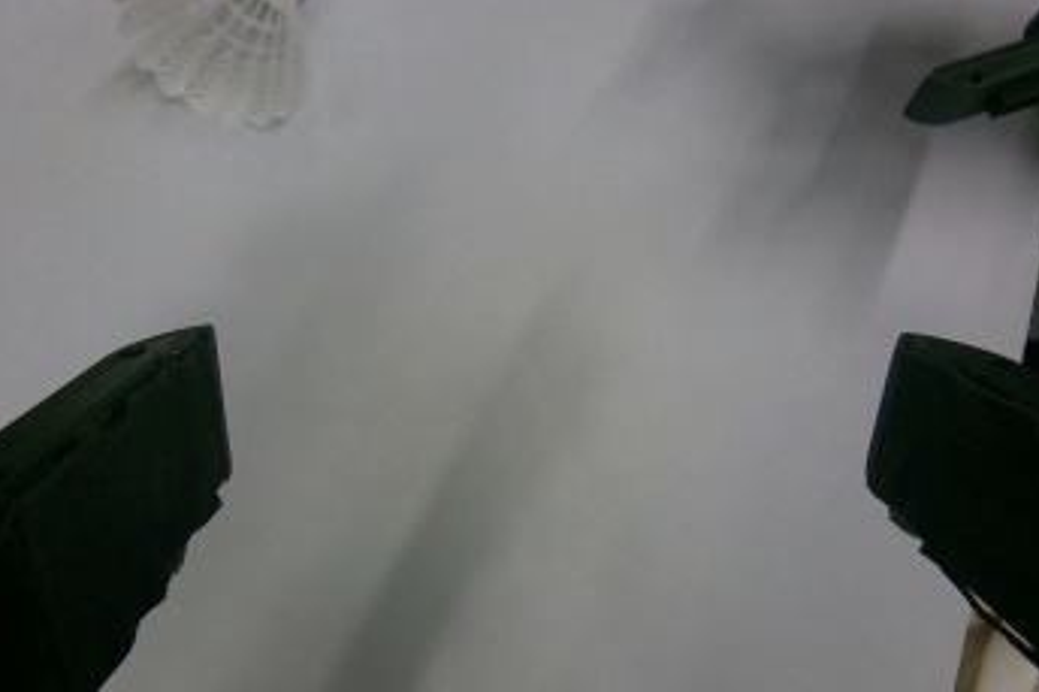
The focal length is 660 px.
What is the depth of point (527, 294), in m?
0.23
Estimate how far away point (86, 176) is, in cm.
23.0
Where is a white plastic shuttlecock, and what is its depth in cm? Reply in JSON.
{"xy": [212, 16], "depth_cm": 25.4}
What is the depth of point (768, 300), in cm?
24.5
